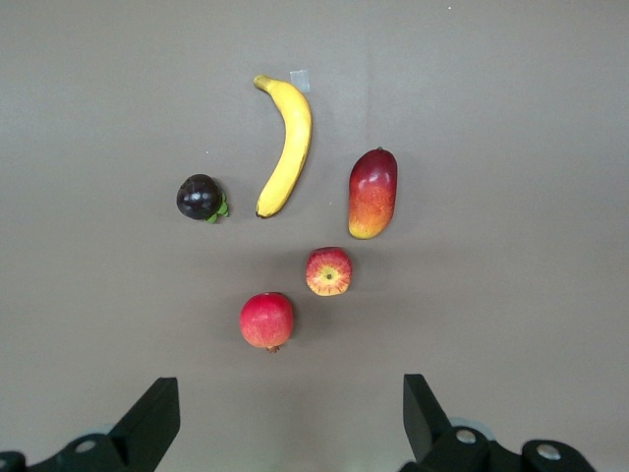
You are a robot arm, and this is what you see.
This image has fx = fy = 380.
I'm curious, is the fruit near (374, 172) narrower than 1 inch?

no

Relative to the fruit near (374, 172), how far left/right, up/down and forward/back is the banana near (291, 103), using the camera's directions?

4.2 inches left / 3.6 inches up / 0.4 inches forward

